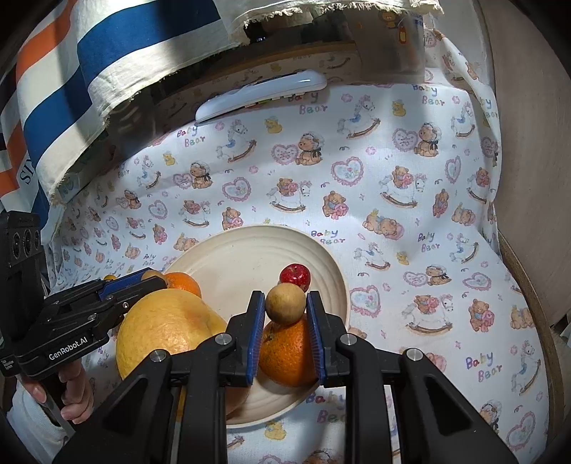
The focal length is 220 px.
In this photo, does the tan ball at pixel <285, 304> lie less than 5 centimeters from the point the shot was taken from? no
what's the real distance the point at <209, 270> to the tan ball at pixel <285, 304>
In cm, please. 14.2 centimeters
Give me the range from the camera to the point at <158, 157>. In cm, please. 22.2 centimeters
